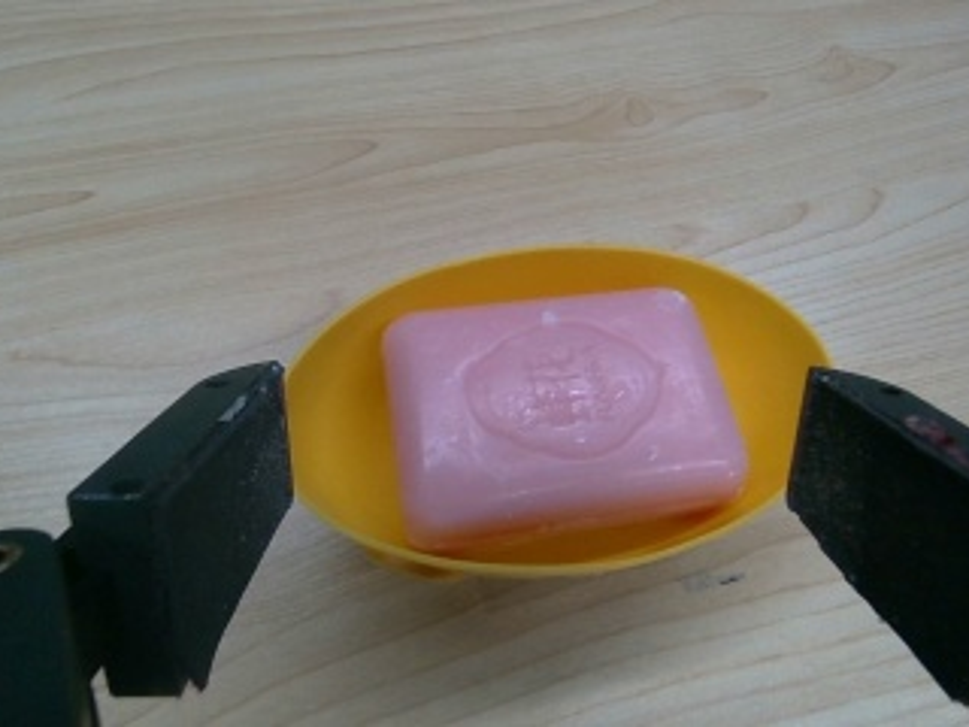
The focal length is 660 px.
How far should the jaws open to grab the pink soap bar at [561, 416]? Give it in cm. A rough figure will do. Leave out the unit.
5
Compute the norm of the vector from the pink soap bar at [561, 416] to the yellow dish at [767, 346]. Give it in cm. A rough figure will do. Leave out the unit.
6
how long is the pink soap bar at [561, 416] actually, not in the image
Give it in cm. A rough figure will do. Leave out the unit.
7
